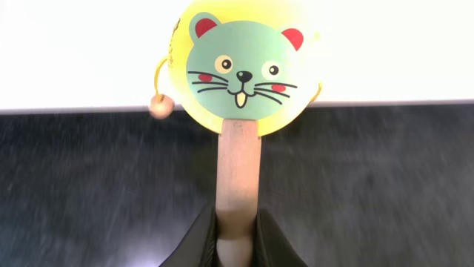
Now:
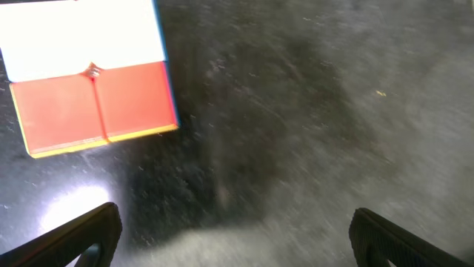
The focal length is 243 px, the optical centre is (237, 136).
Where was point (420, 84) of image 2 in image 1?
out of view
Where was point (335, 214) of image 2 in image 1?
out of view
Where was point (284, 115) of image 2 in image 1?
out of view
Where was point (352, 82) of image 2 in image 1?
out of view
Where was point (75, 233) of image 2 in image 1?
on the gripper
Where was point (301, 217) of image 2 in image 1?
out of view
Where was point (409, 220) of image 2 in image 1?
out of view
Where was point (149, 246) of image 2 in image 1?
out of view
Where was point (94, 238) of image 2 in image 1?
on the gripper
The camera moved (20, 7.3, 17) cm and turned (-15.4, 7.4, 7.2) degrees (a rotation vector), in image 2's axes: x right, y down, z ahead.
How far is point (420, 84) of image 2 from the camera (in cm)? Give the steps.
In image 1: out of view, so can't triangulate
Estimated depth ~ 18.5 cm
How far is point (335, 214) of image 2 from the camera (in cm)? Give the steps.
In image 1: out of view, so can't triangulate
Estimated depth ~ 17.3 cm
